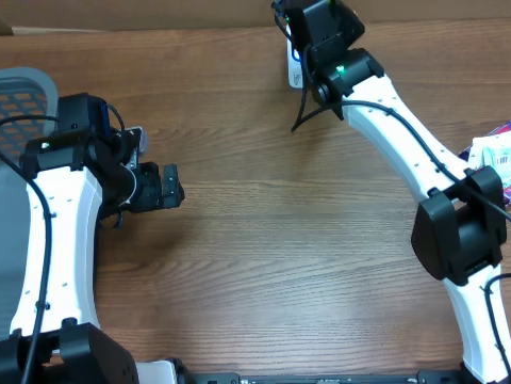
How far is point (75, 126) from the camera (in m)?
0.594
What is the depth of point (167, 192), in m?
0.712
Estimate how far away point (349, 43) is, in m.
0.768
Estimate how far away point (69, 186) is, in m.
0.496
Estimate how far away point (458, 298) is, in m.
0.597
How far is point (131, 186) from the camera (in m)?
0.667
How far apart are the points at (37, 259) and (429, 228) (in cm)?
39.3
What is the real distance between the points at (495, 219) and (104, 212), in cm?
51.9
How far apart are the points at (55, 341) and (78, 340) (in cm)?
4.2
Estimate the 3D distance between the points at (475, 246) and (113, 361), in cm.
40.0
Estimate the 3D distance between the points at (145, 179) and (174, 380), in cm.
28.5
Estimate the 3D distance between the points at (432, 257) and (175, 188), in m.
0.373
